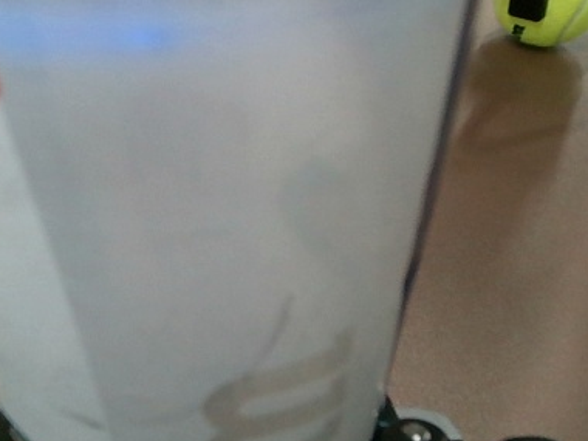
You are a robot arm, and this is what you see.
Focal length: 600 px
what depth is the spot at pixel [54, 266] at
The spot at pixel [54, 266] sits about 0.077 m away.

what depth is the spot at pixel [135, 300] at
The spot at pixel [135, 300] sits about 0.080 m away.

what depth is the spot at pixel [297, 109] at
The spot at pixel [297, 109] sits about 0.080 m away.

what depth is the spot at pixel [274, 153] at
The spot at pixel [274, 153] sits about 0.080 m away.

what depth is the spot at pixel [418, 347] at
The spot at pixel [418, 347] sits about 0.246 m away.

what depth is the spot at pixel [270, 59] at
The spot at pixel [270, 59] sits about 0.075 m away.

